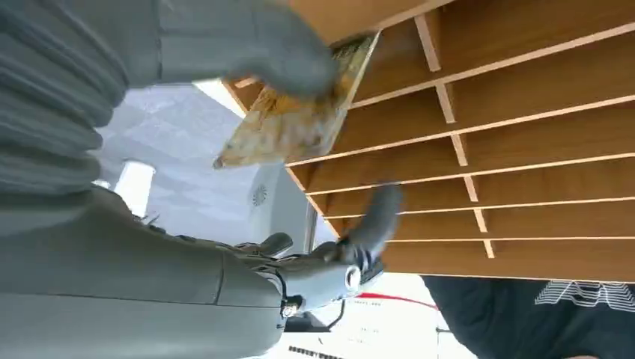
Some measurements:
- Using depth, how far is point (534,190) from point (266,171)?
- ~135.3 cm
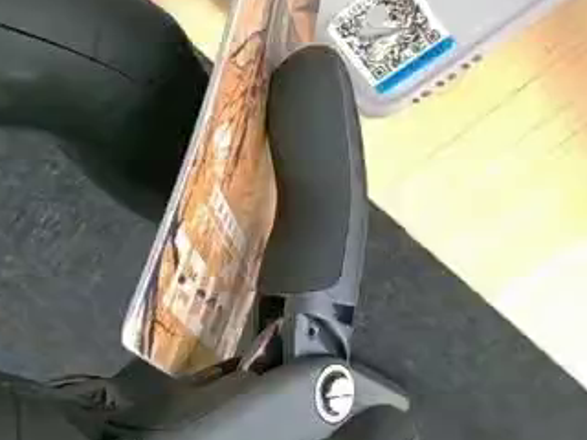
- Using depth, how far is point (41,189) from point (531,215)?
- ~107.3 cm
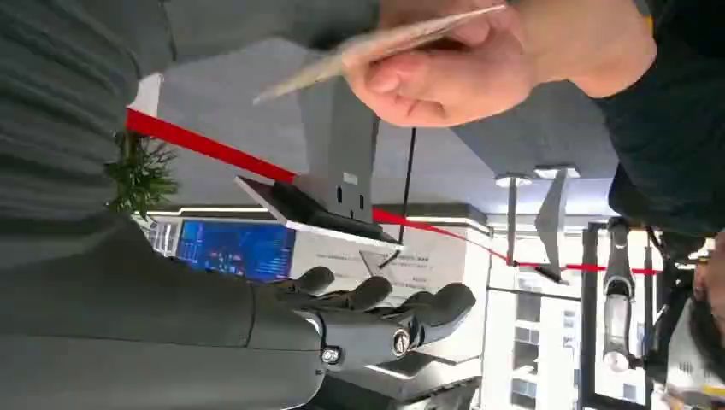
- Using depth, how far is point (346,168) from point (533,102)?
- ~134.8 cm
